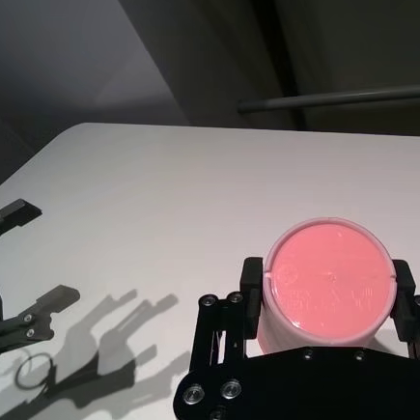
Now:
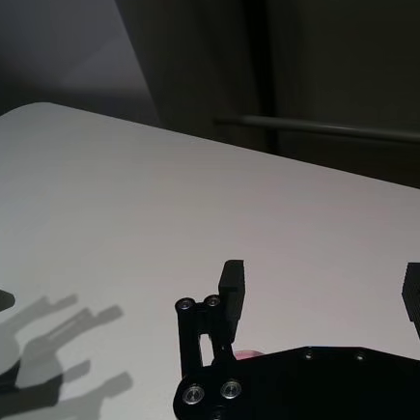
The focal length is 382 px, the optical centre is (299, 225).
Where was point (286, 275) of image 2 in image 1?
hidden
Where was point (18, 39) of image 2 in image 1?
[51, 69]
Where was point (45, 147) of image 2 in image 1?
[90, 163]
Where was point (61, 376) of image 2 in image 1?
[133, 361]
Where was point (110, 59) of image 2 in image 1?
[132, 70]
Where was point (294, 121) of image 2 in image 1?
[316, 96]
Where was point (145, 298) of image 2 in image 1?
[195, 284]
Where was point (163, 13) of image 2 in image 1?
[172, 14]
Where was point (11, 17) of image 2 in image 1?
[41, 50]
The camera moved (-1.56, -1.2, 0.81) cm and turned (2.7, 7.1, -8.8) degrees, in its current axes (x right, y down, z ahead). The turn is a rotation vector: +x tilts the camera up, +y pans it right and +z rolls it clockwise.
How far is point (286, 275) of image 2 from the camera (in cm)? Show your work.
Match in image 1: hidden, so can't triangulate
Depth ~ 37.1 cm
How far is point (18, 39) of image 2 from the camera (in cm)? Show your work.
Match in image 1: (51, 69)
Lens distortion: small
With the camera's turn undone = (51, 69) rotated by (-2.7, -7.1, 8.8) degrees = (13, 35)
Parallax in x = 13 - 18 = -5 px, too small to triangulate
Depth ~ 64.0 cm
